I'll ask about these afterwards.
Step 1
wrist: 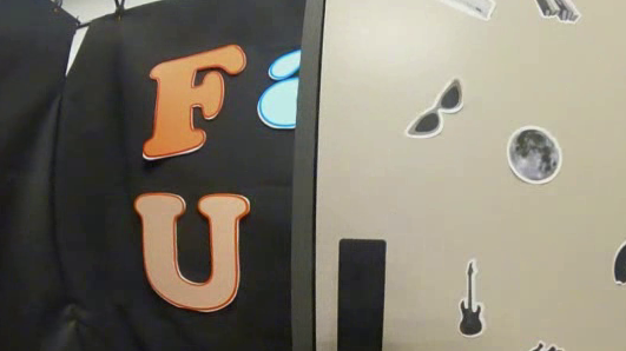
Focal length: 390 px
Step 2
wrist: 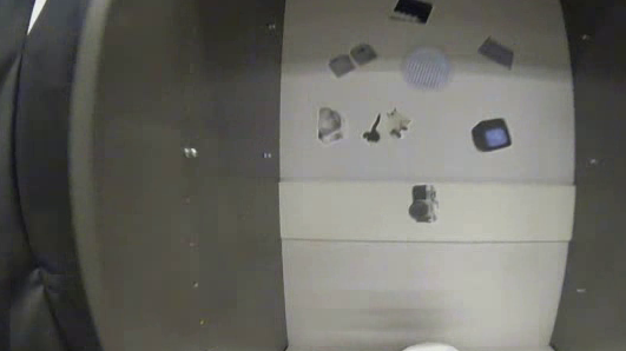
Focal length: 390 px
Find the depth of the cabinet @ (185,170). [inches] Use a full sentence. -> Looking through the camera, the cabinet @ (185,170) is about 9.9 in away.
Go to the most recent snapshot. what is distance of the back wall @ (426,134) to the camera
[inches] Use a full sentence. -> The back wall @ (426,134) sits 16.6 in from the camera.
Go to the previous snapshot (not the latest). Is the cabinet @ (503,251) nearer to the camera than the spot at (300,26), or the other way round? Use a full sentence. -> Comparing how far the spot at (300,26) and the cabinet @ (503,251) are from the camera, the nearer is the cabinet @ (503,251).
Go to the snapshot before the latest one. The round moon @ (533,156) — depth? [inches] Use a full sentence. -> The depth of the round moon @ (533,156) is 9.8 in.
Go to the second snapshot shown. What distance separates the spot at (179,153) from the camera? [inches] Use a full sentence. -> The spot at (179,153) lies at roughly 9.7 in from the camera.
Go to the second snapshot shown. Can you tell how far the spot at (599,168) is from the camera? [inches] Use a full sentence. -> The camera sees the spot at (599,168) at a depth of 12.5 in.
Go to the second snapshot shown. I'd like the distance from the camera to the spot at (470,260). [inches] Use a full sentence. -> The range from the camera to the spot at (470,260) is 15.9 in.
